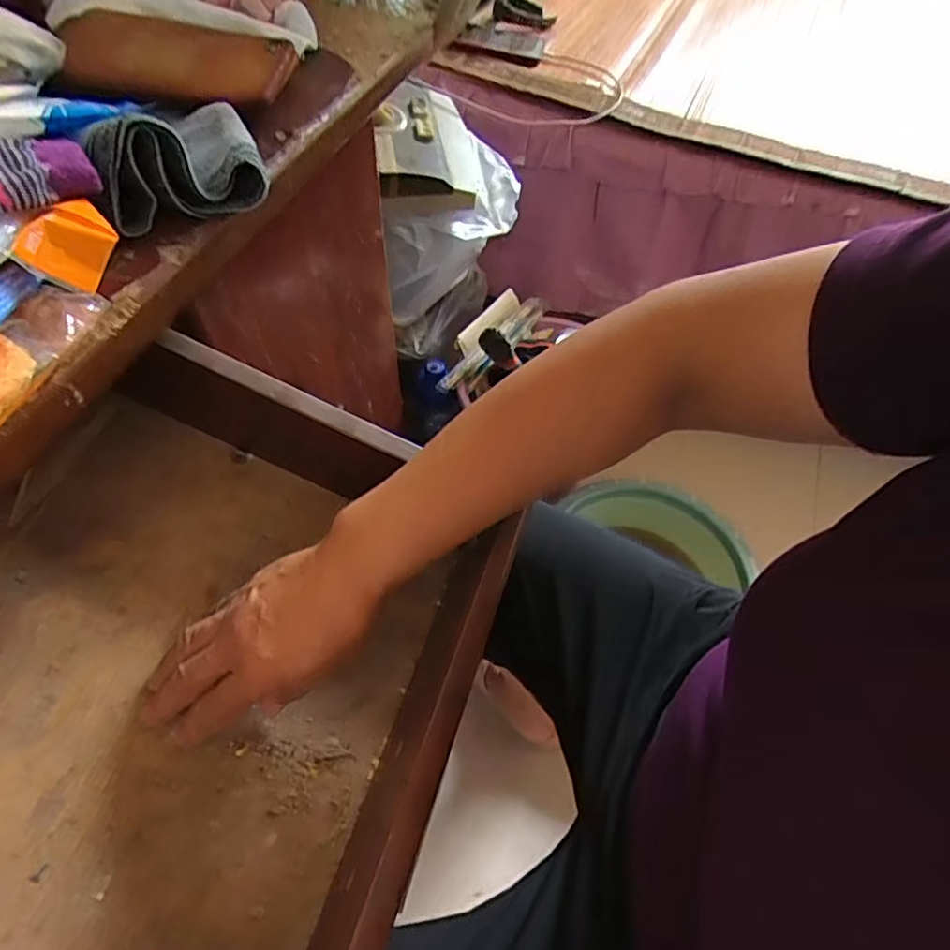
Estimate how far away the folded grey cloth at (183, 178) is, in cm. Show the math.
Edges: (98, 205), (264, 163)
True size ≈ 9.3 cm
Apparent size = √((264 - 98)² + (205 - 163)²) = 171 px
Focal length ≈ 600 px
Depth = focal length × true size / apparent size = 600 × 9.3 / 171 = 32.6 cm
